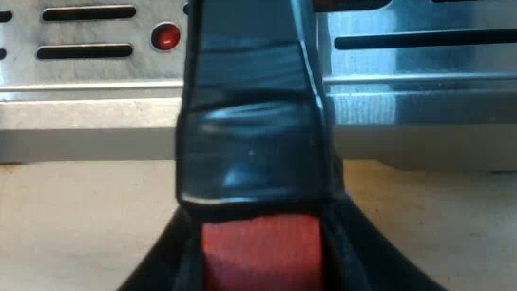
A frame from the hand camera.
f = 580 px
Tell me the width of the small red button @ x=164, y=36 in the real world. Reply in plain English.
I'd say 1.1 centimetres.
